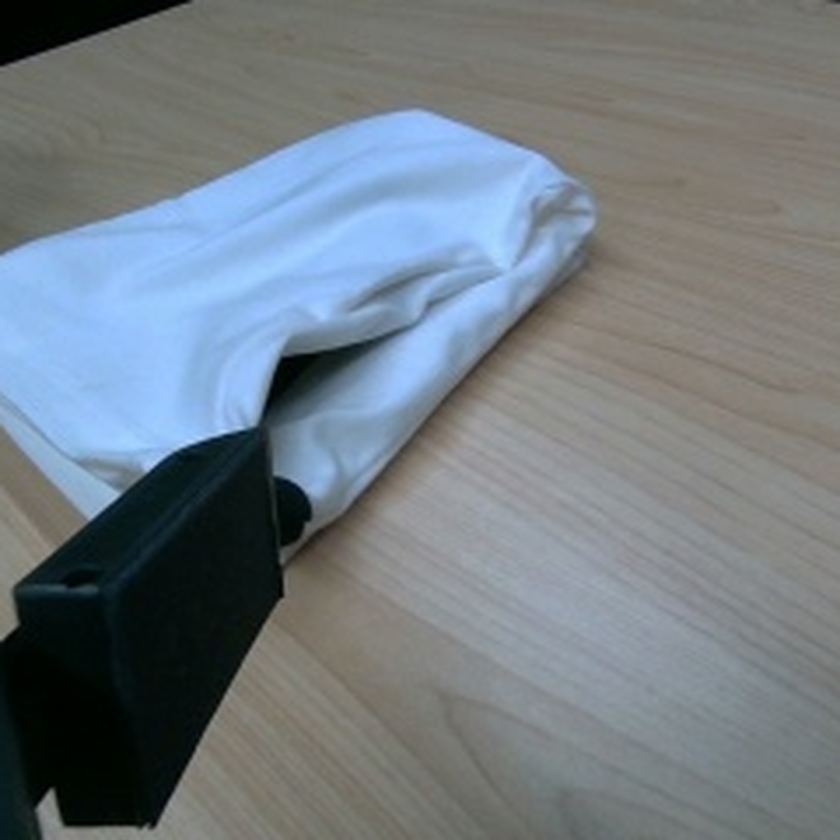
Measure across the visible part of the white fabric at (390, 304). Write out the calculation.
Real size ≈ 18.5 cm
Edges: (22, 444), (589, 230)
Apparent size = √((589 − 22)² + (444 − 230)²) = 606 px
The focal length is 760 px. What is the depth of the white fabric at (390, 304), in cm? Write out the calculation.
Distance from the camera = focal length × real size / apparent size = 760 × 18.5 / 606 = 23.2 cm
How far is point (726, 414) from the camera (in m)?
0.213
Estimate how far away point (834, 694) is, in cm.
15.3
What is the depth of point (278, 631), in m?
0.175
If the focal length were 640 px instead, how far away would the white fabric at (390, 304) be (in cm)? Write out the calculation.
Distance from the camera = focal length × real size / apparent size = 640 × 18.5 / 606 = 19.5 cm
